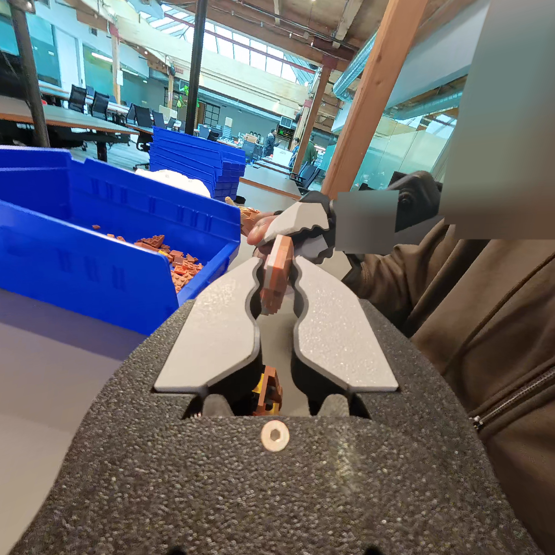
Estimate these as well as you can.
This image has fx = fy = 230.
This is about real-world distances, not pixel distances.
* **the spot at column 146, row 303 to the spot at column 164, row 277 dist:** 4.2cm
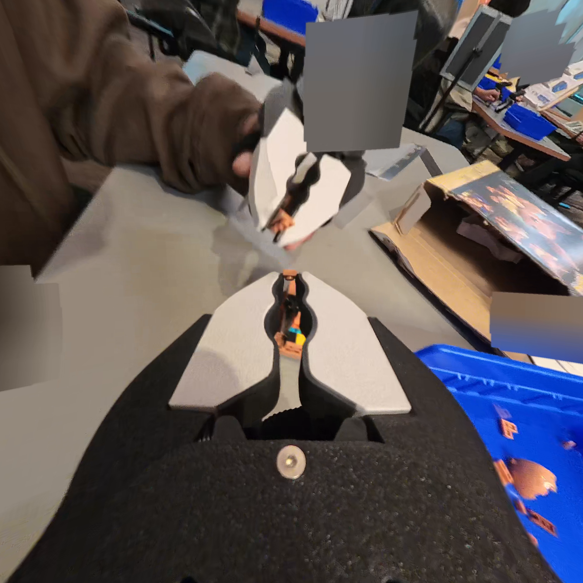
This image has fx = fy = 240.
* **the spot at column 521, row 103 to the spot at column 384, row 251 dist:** 286.9cm
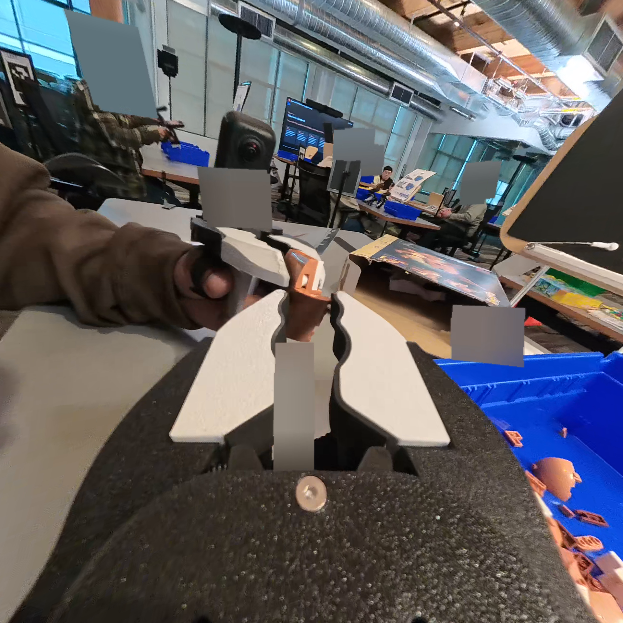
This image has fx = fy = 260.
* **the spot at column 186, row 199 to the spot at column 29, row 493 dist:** 343.5cm
